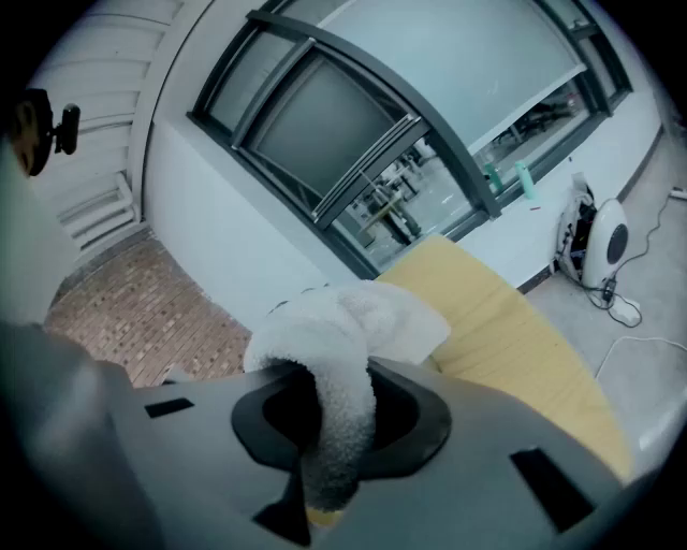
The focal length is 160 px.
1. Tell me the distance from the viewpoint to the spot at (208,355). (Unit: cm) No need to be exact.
105cm.
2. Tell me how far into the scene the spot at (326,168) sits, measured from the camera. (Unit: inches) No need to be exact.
40in.
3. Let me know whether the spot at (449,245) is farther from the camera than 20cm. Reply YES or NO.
YES.
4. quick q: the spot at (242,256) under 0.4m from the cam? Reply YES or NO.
NO.
